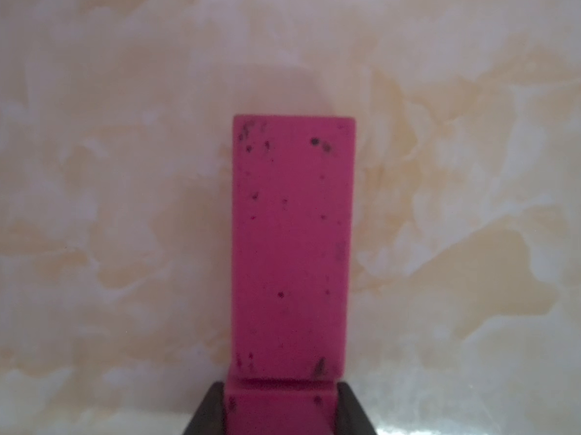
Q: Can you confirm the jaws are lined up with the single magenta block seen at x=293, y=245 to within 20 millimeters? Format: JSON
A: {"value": false}
